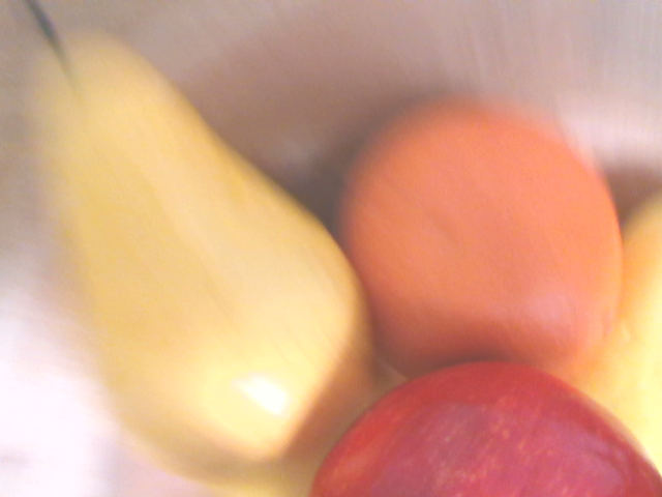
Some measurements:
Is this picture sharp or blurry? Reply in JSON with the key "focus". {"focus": "blurry"}
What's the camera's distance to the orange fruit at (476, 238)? About 15.1 cm
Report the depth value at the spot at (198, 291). About 14.2 cm
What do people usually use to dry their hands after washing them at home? A towel
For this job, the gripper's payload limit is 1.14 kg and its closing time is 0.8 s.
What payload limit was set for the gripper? 1.14 kg
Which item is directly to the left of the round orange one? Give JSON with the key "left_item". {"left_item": "yellow pear-shaped fruit"}
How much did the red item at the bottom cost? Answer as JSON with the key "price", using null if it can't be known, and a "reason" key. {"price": null, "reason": "A photo can't show what it cost."}
